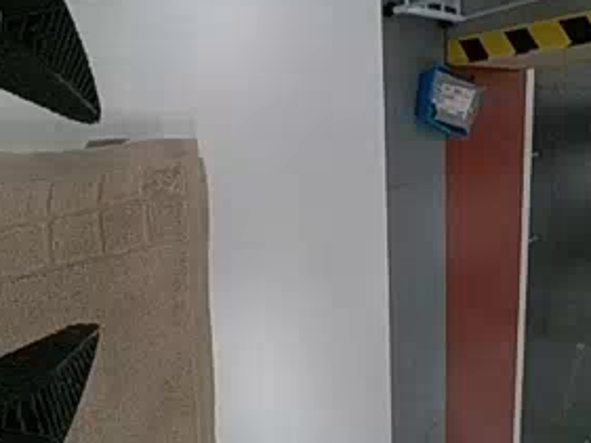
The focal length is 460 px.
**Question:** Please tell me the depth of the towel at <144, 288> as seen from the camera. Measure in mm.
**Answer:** 301 mm

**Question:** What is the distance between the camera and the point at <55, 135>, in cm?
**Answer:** 25.6 cm

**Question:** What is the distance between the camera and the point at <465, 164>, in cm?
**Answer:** 223.5 cm

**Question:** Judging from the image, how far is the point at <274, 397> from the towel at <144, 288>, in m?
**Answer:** 0.165 m

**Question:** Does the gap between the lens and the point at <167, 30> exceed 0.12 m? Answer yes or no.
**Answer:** yes

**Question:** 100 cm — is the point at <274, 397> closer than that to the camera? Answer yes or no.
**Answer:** yes

